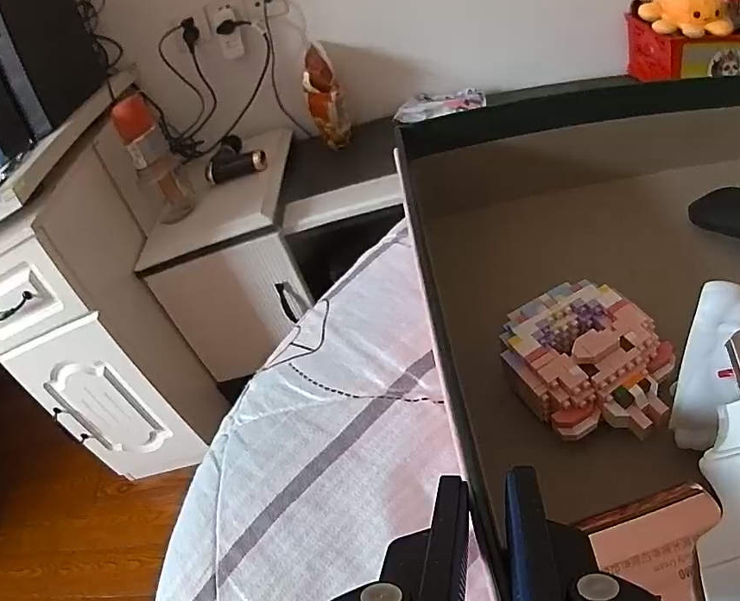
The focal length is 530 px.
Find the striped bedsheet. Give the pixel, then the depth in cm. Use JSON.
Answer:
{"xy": [338, 408], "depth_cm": 20.1}

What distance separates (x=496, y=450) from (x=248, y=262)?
0.833 m

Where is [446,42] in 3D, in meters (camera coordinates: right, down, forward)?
(0.142, -0.562, 1.054)

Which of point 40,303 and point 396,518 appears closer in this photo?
point 396,518

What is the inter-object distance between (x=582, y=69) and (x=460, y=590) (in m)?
1.258

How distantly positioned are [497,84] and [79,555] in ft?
4.811

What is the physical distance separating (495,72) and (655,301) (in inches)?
41.66

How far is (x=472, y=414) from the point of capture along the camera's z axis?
0.175 meters

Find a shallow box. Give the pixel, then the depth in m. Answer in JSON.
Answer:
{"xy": [580, 218], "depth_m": 0.235}

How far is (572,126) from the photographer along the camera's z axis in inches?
9.25

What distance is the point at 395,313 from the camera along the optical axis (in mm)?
230

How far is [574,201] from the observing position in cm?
24.5

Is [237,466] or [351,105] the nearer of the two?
[237,466]

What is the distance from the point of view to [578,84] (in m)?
1.096

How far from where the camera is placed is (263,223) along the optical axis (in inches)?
35.49

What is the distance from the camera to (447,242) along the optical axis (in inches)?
9.68

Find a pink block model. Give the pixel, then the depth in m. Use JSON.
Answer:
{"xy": [585, 361], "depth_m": 0.155}

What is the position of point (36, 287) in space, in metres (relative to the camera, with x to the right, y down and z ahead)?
(-0.545, -0.036, 0.740)

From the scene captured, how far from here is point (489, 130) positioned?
23.7 centimetres
